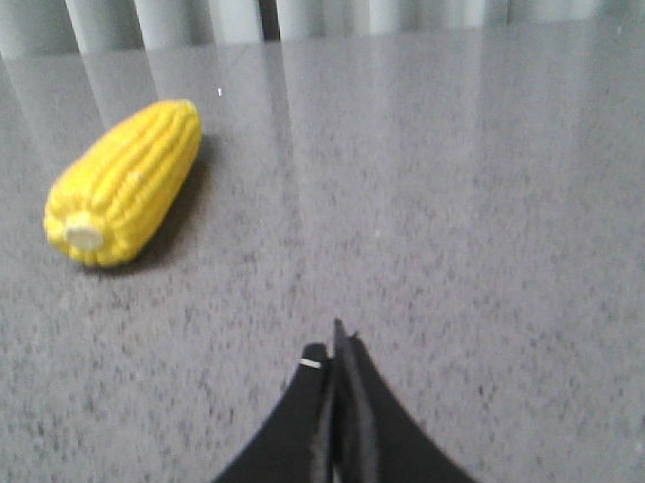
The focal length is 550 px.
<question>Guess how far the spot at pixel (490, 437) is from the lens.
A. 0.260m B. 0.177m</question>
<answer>B. 0.177m</answer>
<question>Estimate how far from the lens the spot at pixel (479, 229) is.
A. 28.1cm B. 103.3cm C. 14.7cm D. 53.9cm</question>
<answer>A. 28.1cm</answer>
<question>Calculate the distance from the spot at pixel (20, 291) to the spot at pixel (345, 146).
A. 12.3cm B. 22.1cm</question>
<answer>B. 22.1cm</answer>
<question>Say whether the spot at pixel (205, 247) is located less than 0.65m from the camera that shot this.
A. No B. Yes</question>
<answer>B. Yes</answer>
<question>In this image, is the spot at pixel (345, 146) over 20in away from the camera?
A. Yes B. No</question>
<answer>B. No</answer>
